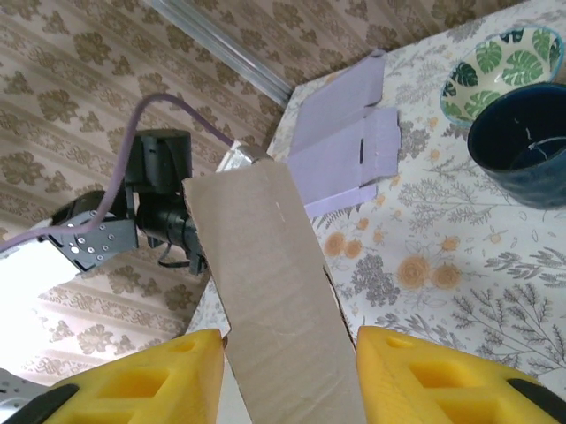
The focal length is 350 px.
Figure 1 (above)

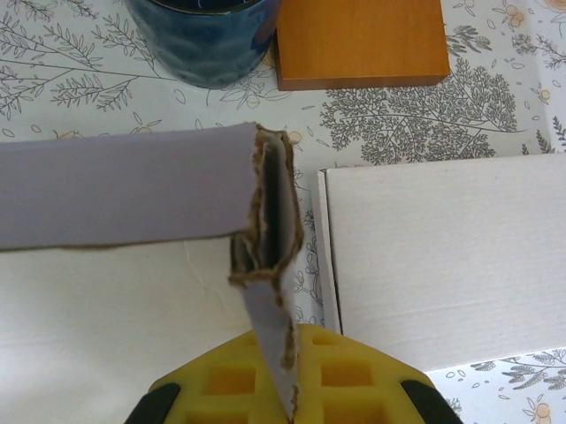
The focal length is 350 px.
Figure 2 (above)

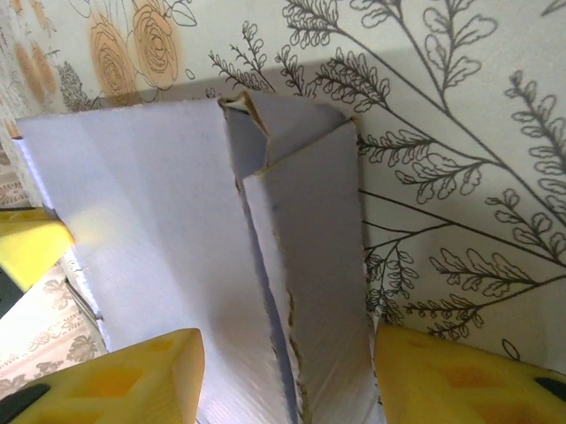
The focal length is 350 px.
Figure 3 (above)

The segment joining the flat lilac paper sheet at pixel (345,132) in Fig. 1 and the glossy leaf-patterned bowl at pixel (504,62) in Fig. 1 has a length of 261 mm.
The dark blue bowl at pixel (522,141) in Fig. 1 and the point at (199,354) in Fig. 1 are 393 mm apart.
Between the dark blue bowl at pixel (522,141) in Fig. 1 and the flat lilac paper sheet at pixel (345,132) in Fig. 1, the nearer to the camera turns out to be the dark blue bowl.
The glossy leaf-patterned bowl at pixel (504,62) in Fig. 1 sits 405 mm from the camera.
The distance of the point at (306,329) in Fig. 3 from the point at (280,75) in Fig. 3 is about 58 mm.
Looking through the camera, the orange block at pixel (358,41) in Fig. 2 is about 231 mm away.
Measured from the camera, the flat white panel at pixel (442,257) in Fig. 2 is 213 mm away.
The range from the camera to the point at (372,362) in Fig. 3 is 98 mm.
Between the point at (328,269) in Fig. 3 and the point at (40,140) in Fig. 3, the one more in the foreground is the point at (328,269) in Fig. 3.
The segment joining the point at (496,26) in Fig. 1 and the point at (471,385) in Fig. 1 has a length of 565 mm.
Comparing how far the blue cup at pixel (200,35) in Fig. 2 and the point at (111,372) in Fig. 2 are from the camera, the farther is the blue cup at pixel (200,35) in Fig. 2.
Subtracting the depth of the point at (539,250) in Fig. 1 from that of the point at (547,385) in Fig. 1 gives -44 mm.
